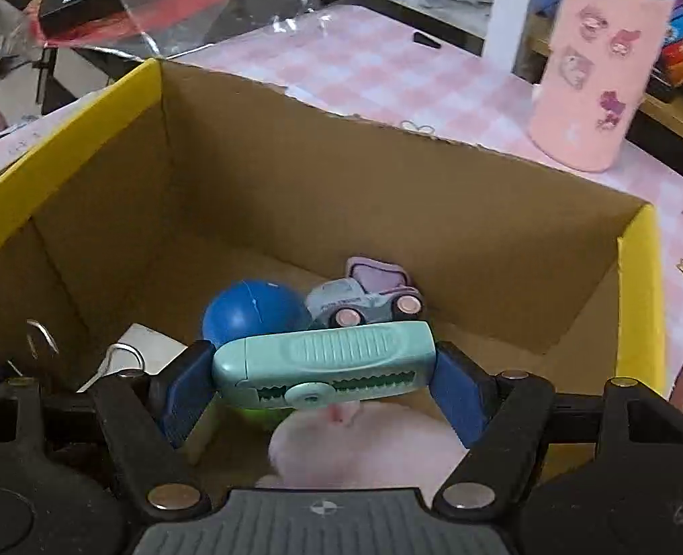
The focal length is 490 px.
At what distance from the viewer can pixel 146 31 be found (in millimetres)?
430

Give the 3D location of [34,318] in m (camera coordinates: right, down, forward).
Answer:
(-0.138, 0.021, 0.196)

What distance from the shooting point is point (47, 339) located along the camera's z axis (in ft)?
0.685

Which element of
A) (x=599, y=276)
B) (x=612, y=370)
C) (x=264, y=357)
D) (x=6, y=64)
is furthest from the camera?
(x=6, y=64)

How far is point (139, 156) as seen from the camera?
0.232 metres

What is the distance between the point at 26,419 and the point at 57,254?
0.153 m

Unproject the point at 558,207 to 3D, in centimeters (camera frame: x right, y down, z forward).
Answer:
(8.9, -2.7, 19.1)

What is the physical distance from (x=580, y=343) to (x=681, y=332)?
0.471 feet

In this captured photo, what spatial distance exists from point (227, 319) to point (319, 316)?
0.053 m

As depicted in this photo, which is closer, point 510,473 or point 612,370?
point 510,473

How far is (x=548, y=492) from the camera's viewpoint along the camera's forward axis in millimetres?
58

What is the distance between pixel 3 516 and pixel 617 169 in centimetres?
46.1

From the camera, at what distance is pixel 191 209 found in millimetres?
286

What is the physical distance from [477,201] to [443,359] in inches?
3.86

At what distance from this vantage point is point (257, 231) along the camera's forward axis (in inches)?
10.93

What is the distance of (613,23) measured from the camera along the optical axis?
282 mm

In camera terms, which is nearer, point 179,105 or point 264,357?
point 264,357

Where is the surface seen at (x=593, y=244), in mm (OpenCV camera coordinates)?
(108, -12, 195)

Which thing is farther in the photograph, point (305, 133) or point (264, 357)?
point (305, 133)

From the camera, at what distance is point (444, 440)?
6.42 inches

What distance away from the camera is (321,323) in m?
0.223

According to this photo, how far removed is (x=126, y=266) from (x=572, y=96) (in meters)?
0.335

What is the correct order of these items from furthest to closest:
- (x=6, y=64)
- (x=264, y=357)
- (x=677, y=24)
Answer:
(x=6, y=64), (x=677, y=24), (x=264, y=357)
